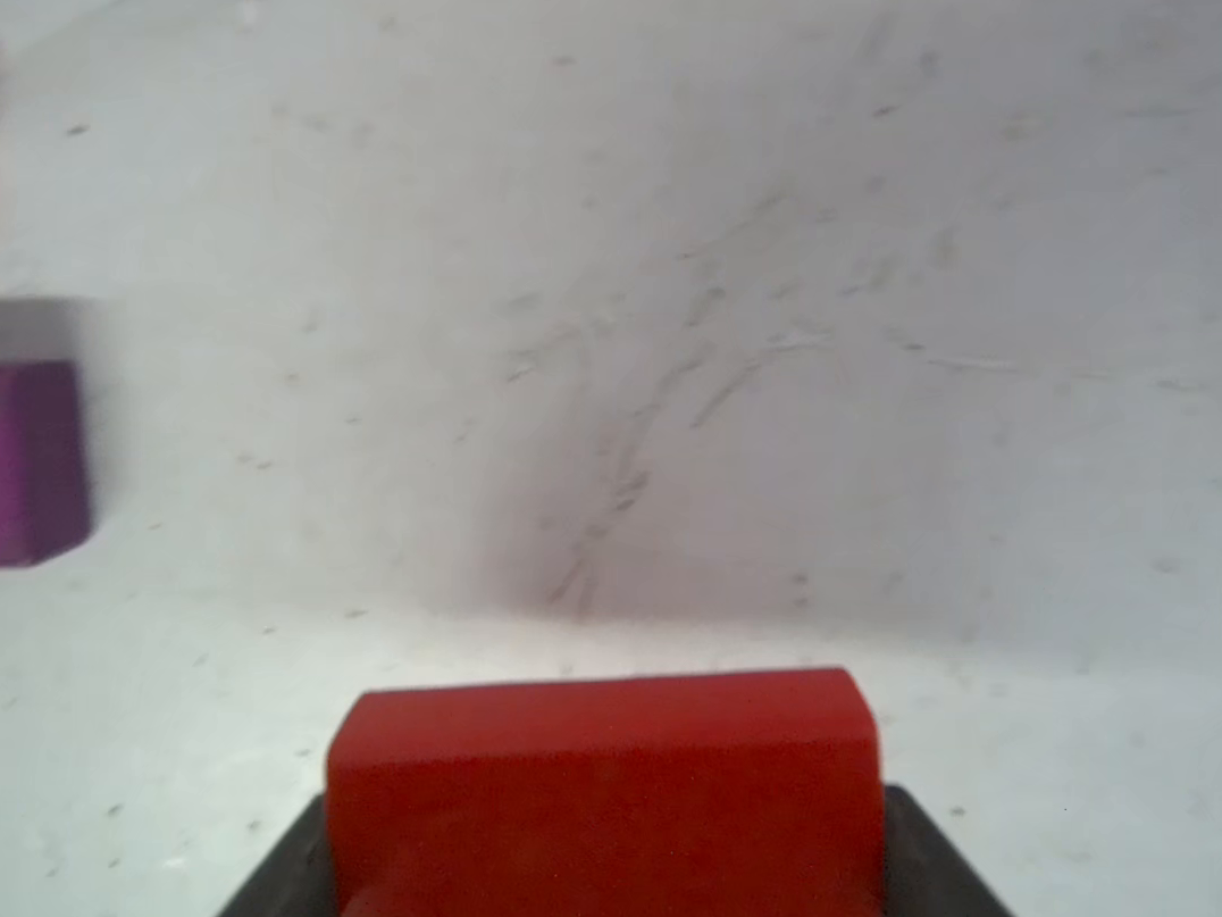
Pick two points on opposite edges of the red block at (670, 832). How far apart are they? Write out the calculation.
Actual span ≈ 6.1 cm
Edge pixels: (332, 848), (883, 823)
Span in the image = √((883 - 332)² + (848 - 823)²) = 552 px
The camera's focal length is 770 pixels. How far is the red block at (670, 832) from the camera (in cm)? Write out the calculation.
Distance from the camera = focal length · actual span / span in the image = 770 · 6.1 / 552 = 8.5 cm
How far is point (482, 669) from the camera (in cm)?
13.1
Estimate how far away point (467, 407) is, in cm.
12.7
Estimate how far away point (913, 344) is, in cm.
12.5
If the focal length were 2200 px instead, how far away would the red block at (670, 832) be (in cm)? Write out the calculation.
Distance from the camera = focal length · actual span / span in the image = 2200 · 6.1 / 552 = 24.3 cm
